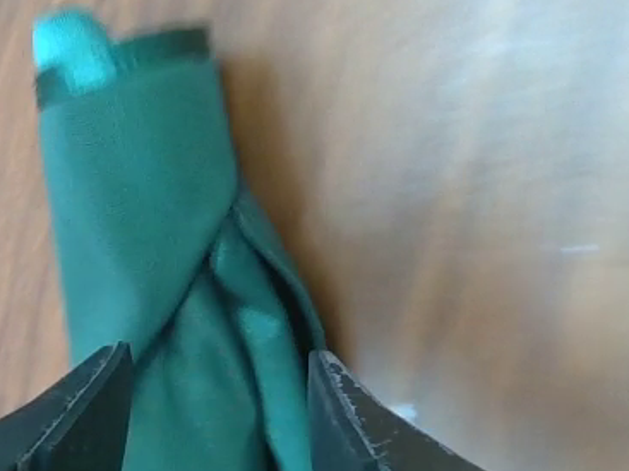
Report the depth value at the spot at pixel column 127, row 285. 180 millimetres.
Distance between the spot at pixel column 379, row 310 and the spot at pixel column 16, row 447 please 127 millimetres.
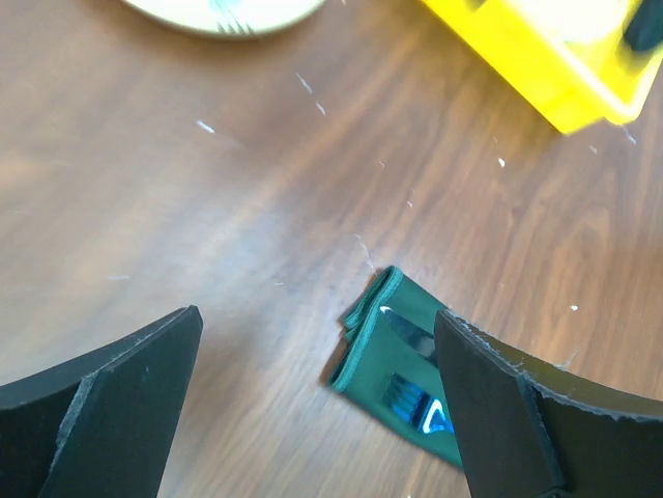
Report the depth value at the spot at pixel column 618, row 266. 377 millimetres.
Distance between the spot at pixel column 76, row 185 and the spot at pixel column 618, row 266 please 446 millimetres.
